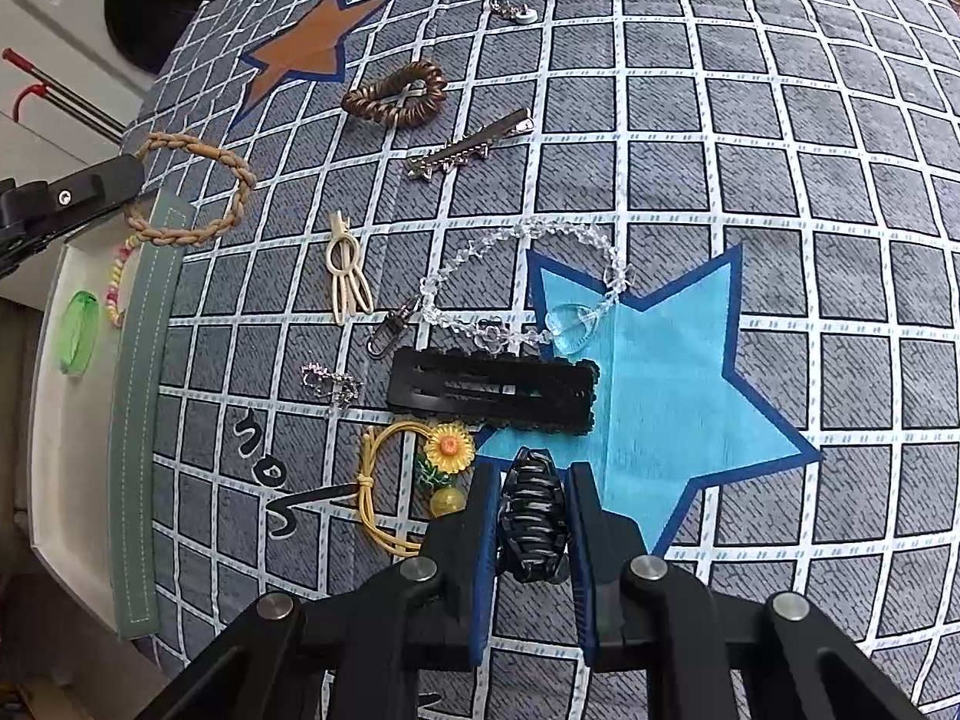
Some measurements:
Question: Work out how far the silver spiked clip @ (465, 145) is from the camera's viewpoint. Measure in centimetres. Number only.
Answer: 20.1

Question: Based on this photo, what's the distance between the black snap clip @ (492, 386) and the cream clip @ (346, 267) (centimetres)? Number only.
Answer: 9.3

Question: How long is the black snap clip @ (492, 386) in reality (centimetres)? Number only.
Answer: 8.0

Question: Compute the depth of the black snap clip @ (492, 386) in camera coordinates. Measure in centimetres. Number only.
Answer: 17.7

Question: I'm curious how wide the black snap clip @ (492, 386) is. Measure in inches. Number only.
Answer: 1.0

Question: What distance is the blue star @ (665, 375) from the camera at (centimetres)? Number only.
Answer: 16.9

